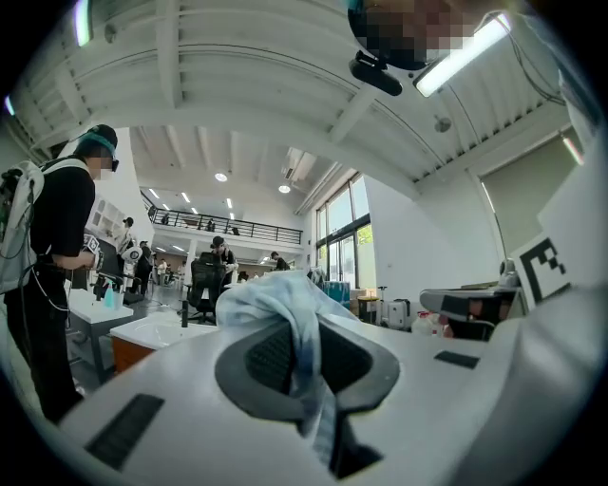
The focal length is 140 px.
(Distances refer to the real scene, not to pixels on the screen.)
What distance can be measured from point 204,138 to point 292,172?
394.9cm

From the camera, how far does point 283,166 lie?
5.549 metres

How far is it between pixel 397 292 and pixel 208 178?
848.2cm

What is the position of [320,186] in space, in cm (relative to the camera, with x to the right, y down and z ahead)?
(73.7, -243.0, 590.3)

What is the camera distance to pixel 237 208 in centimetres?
651.4

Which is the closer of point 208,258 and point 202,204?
point 208,258

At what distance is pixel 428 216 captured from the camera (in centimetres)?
210.2

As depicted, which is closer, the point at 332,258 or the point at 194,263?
the point at 194,263

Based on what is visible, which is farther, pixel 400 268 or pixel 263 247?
pixel 263 247

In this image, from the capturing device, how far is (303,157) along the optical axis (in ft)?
16.156

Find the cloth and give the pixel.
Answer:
(278, 296)

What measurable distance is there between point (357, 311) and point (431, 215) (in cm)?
255.8

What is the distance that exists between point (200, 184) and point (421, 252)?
849.5 centimetres

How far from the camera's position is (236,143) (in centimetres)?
478.5

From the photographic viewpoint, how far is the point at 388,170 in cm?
193.8

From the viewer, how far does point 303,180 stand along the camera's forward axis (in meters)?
6.355

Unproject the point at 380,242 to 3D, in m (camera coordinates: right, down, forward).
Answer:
(1.813, -0.011, 3.148)

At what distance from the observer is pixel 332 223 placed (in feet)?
19.747
